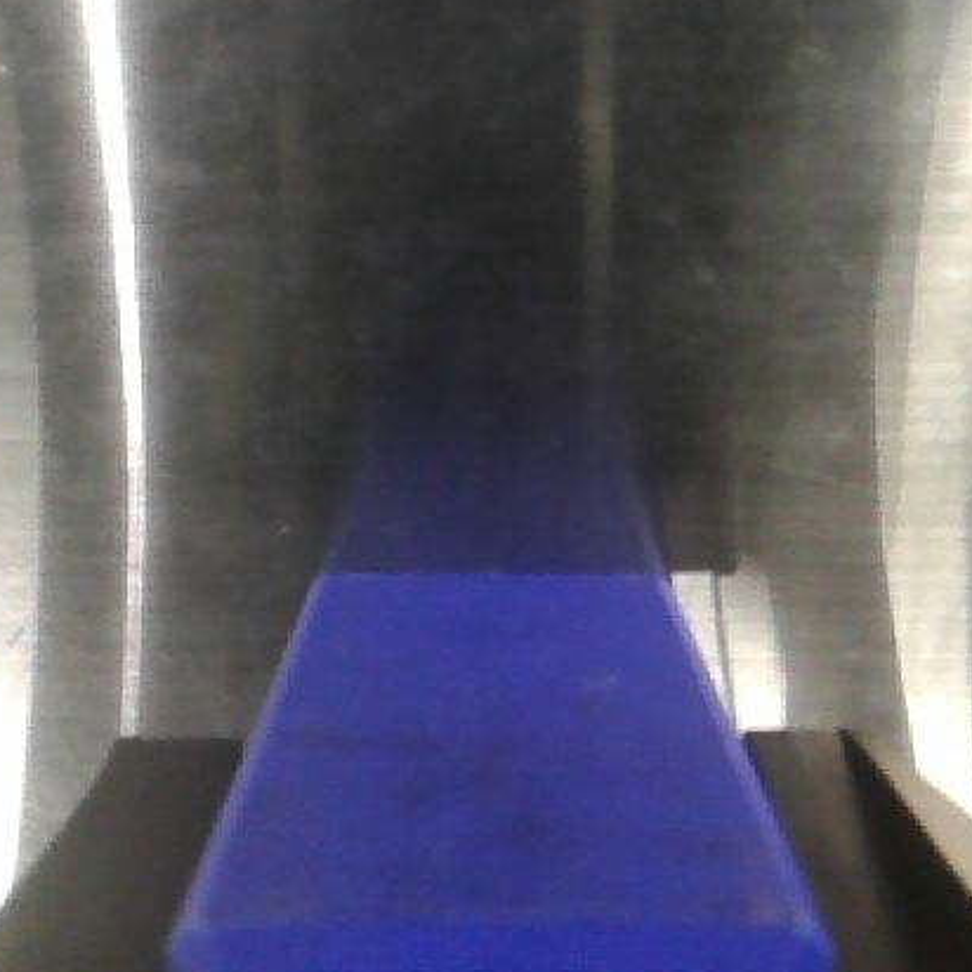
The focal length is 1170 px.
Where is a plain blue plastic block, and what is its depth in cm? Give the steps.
Position in the image: (501, 871)
Endpoints: (213, 837), (782, 837)
Size in the image = 782 − 213 = 569 px
Real size ≈ 3.8 cm
Depth = focal length × real size ÷ size in the image = 1170 × 3.8 ÷ 569 = 7.8 cm
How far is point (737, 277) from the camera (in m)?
0.137
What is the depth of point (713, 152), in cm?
13.3
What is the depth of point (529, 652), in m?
0.121
